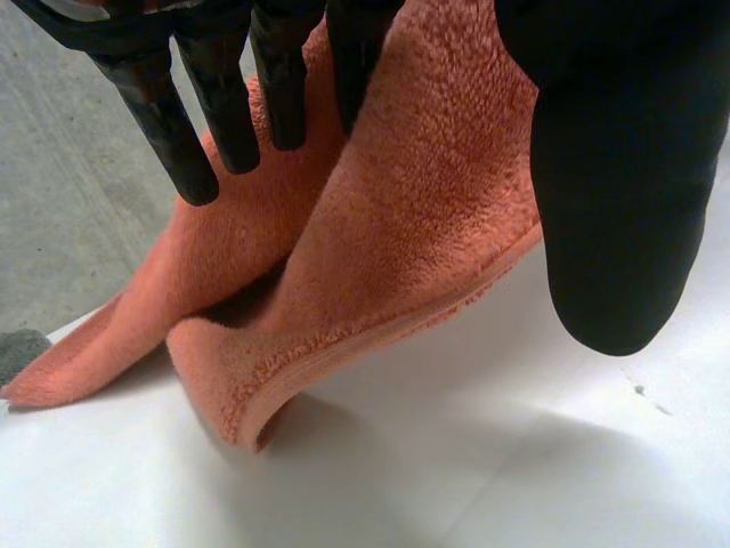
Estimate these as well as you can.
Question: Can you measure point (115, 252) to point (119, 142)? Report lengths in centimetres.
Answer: 13

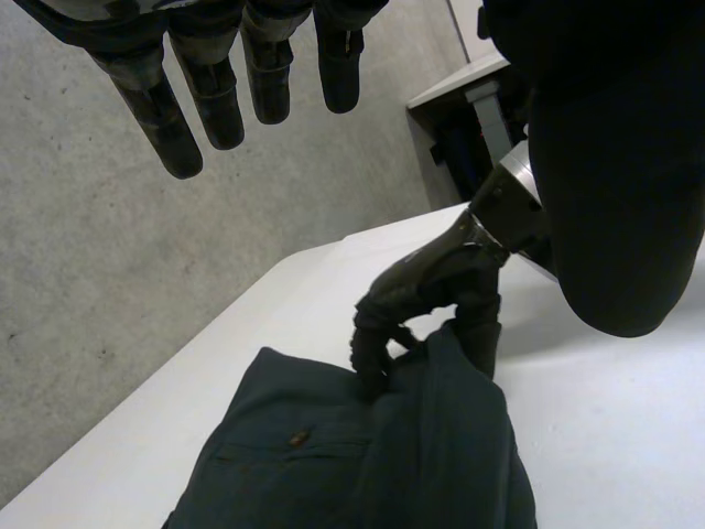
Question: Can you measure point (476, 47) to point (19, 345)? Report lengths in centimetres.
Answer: 241

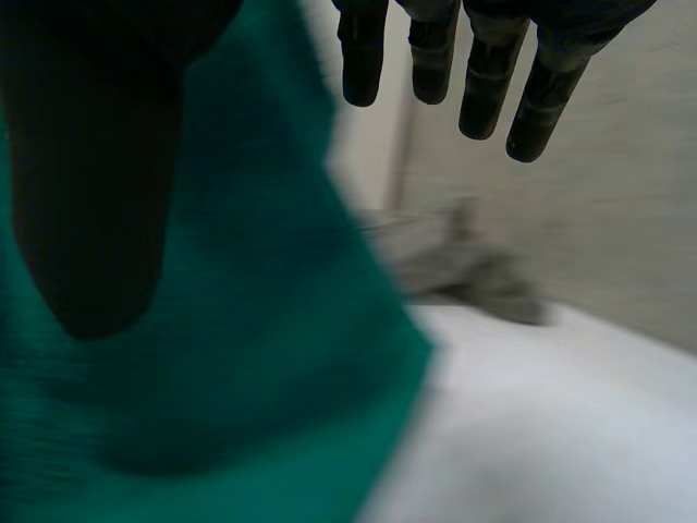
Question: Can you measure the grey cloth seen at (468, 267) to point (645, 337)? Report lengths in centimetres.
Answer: 23

